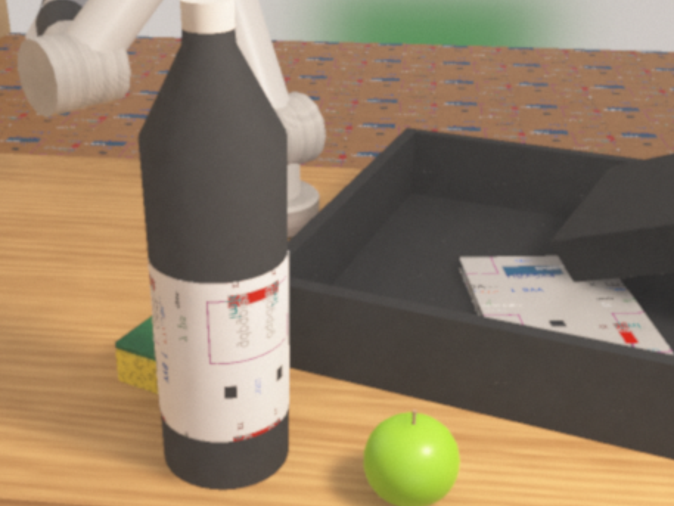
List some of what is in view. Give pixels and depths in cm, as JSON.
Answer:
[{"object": "bottle", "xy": [217, 257], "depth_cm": 54.3}]

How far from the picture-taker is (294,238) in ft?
2.619

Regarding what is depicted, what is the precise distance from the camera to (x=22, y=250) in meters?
0.939

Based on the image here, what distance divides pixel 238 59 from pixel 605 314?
0.433 meters

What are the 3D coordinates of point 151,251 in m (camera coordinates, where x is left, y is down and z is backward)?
(0.112, -0.001, -0.565)

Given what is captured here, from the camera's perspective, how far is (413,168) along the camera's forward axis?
1.069 m

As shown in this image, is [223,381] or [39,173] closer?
[223,381]

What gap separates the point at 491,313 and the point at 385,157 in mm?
241

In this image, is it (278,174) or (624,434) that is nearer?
(278,174)

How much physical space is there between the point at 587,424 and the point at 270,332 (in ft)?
0.811

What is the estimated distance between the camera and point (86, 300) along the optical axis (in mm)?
848

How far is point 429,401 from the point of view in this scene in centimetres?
71.6

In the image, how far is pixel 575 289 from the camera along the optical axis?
85.3 cm

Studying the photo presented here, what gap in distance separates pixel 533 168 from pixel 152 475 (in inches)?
22.28

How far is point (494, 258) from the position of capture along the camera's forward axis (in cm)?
90.6

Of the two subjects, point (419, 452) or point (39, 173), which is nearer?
point (419, 452)

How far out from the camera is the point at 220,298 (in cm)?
55.5

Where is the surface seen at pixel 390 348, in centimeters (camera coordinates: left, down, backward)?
(-4.0, 7.2, -70.9)
